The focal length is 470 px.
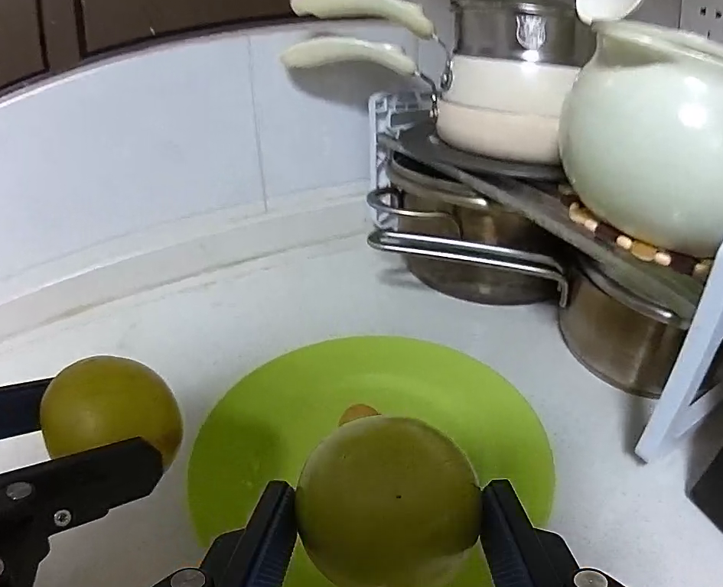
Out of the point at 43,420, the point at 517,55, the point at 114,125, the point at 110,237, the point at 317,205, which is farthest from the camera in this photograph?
the point at 317,205

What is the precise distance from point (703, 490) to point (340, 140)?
1.556ft

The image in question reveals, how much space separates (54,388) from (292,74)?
412 mm

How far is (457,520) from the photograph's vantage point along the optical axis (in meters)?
0.09

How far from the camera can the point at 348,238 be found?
0.55 m

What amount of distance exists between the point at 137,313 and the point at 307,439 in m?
0.26

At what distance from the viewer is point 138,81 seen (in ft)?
1.28

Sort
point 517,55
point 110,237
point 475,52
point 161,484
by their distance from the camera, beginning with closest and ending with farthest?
1. point 161,484
2. point 517,55
3. point 475,52
4. point 110,237

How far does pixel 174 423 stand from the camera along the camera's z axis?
14.2cm

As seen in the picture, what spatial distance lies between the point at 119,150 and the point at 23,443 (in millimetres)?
288

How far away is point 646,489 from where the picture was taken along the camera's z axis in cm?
24.2

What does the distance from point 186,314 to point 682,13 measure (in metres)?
0.56

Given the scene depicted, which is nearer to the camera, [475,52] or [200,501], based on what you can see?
[200,501]

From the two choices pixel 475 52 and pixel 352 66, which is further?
pixel 352 66

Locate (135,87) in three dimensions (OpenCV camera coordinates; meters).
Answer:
(-0.220, -0.208, 0.392)

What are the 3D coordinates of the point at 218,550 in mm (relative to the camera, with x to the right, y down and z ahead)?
(-30, 51, 82)

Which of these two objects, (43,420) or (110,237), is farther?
(110,237)

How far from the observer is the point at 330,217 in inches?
21.05

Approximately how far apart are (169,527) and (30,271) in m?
0.35

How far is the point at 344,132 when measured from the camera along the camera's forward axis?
50.6 centimetres

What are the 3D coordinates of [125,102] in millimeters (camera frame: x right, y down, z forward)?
(-230, -195, 395)

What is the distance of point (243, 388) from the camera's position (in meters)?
0.31

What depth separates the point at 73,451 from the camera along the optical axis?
0.390 ft
